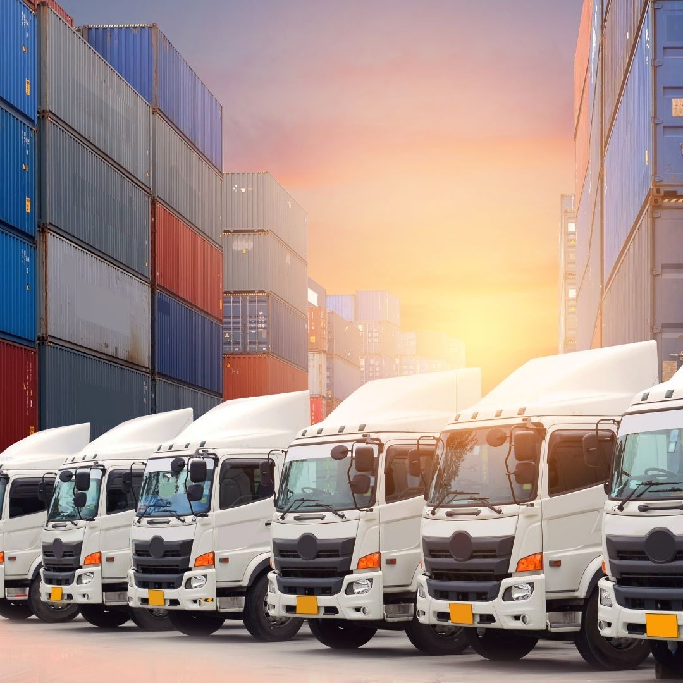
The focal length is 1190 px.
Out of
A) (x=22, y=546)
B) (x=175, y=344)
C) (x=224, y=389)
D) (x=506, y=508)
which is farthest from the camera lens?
(x=224, y=389)

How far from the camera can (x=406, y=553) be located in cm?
1348

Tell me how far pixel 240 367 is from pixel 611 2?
24.2m

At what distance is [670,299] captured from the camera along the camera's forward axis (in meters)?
20.3

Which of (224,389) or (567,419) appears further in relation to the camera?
(224,389)

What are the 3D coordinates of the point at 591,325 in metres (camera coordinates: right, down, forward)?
(8.55, -0.55, 40.78)

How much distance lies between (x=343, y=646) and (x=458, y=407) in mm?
3213

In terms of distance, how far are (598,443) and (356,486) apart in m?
3.20

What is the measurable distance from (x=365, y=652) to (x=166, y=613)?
435cm

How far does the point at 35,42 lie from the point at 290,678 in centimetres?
2273

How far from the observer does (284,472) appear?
14125mm

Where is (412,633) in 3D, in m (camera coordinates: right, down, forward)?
(0.80, 3.31, 13.55)

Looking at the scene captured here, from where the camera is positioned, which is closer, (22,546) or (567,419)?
(567,419)

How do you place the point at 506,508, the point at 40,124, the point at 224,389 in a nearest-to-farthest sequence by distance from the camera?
1. the point at 506,508
2. the point at 40,124
3. the point at 224,389

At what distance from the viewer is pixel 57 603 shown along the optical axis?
721 inches

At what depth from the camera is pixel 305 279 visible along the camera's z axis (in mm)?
59375

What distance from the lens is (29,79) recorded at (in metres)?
29.2

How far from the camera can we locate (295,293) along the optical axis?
56.8 m

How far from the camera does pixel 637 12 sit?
23.9 meters

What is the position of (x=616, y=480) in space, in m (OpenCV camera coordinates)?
(2.43, 1.22, 10.53)

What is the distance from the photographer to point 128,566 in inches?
668

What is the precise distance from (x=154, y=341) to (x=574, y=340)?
108 feet

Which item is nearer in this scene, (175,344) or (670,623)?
(670,623)
